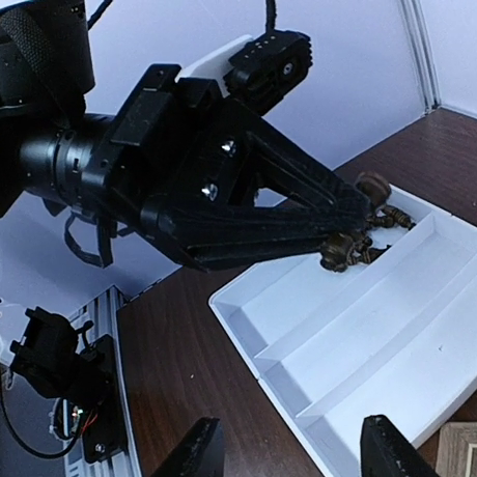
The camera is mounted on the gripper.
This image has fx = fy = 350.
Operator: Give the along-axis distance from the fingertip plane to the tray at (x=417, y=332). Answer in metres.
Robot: 0.196
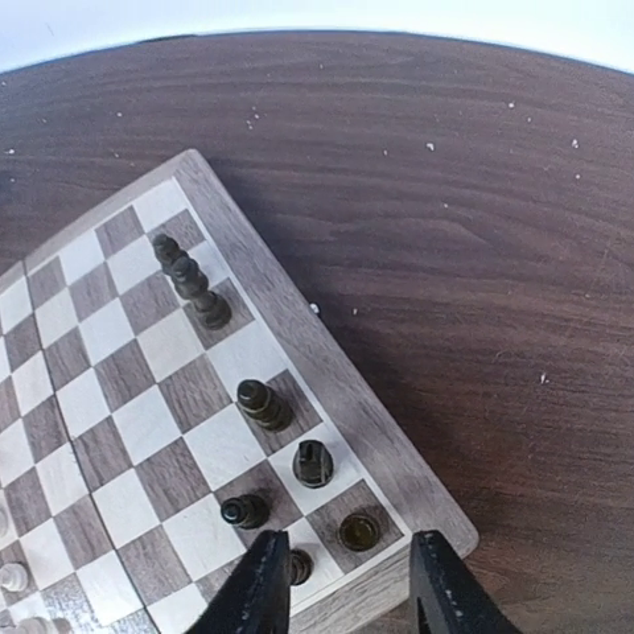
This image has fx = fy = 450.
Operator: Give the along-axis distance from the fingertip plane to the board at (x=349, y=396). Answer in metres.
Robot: 0.103
